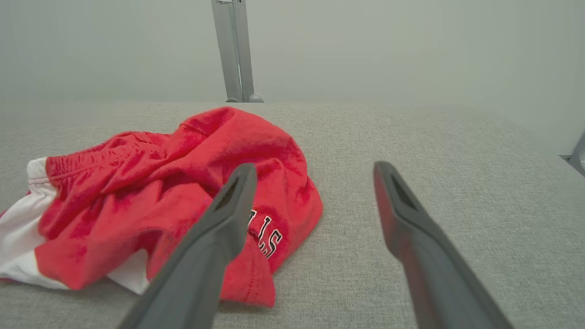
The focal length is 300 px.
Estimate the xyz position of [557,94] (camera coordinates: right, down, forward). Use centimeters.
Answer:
(69.2, -18.0, 71.4)

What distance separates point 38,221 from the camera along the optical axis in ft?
0.707

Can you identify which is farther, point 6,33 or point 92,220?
point 6,33

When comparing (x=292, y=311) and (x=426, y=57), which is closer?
(x=292, y=311)

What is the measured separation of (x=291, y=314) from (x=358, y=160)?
0.174 m

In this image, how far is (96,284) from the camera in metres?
0.211

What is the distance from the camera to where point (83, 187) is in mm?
212

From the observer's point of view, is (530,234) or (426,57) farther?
(426,57)

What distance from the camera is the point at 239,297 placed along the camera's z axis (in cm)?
18.2

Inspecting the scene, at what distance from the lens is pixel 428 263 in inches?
2.78

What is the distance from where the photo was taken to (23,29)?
64.5 cm

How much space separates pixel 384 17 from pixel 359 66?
0.390 feet

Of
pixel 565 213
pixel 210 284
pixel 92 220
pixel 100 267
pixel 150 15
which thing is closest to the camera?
pixel 210 284

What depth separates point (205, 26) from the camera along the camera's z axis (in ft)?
2.087

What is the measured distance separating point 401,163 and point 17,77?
92.3cm

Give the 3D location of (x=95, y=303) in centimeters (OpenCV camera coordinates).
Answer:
(-13.1, 9.3, 20.1)

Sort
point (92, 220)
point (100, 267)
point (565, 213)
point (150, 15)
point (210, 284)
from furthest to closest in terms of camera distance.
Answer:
point (150, 15)
point (565, 213)
point (92, 220)
point (100, 267)
point (210, 284)

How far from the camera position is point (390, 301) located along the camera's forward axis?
20.2 centimetres

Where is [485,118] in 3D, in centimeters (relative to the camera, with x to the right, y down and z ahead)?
(28.2, -6.7, 41.2)

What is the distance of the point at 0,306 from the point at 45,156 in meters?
0.182

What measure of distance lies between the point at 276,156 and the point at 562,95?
0.869 meters

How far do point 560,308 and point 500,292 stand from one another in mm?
41

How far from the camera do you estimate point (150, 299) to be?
6.4 cm
